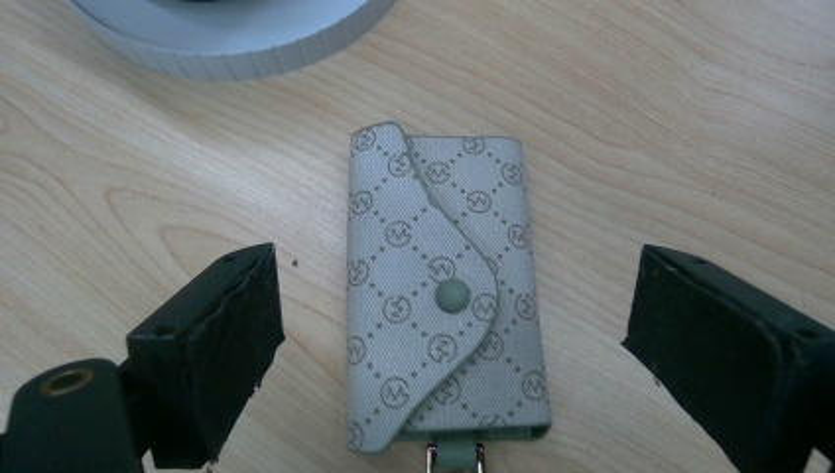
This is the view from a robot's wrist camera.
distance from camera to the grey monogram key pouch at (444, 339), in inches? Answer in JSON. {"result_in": 5.0}
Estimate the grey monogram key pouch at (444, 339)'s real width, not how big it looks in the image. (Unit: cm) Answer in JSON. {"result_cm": 6.1}
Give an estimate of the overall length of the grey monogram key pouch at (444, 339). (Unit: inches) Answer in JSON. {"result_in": 3.9}
